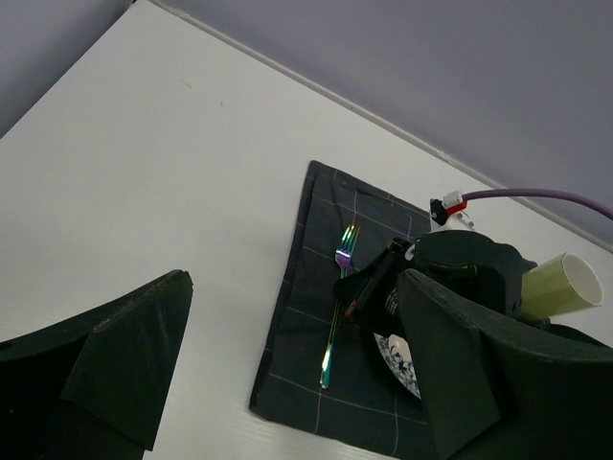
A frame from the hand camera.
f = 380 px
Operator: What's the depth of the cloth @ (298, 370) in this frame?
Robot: Around 40.6 cm
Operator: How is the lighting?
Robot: The image is rather dim, with the dark objects hard to make out in detail.
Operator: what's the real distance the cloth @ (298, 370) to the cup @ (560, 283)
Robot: Around 40.0 cm
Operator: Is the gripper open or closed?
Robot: The gripper is open, with a wide gap between its fingers.
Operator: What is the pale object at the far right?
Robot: It is a pale yellowish cup lying on its side.
